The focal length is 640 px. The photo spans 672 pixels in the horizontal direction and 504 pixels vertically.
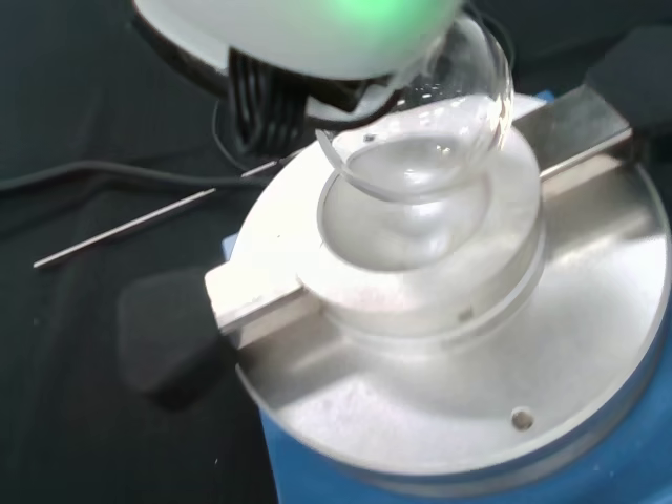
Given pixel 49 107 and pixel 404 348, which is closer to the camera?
pixel 404 348

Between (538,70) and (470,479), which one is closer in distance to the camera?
(470,479)

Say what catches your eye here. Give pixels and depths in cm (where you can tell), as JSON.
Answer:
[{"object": "black knob", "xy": [169, 330], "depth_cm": 18.7}, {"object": "plate", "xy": [463, 345], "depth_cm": 18.0}, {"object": "glass bulb", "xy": [425, 135]}]

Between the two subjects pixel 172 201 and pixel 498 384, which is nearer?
pixel 498 384

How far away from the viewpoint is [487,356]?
0.179 m

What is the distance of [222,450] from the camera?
0.967 ft

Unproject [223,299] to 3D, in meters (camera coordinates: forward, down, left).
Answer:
(0.190, 0.014, 0.034)

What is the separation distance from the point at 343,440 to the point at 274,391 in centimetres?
2.7

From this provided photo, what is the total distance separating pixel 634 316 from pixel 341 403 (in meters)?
0.083

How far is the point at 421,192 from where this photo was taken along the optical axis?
0.160 m

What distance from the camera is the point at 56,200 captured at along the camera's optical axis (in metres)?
0.435

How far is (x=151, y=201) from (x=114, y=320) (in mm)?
85

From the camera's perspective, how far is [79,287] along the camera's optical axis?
1.256ft

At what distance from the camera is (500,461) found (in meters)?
0.163

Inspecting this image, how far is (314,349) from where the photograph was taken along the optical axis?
0.196m

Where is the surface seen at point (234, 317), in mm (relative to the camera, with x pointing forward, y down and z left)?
(187, 19, 30)

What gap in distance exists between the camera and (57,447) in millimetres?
324

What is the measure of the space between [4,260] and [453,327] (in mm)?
344
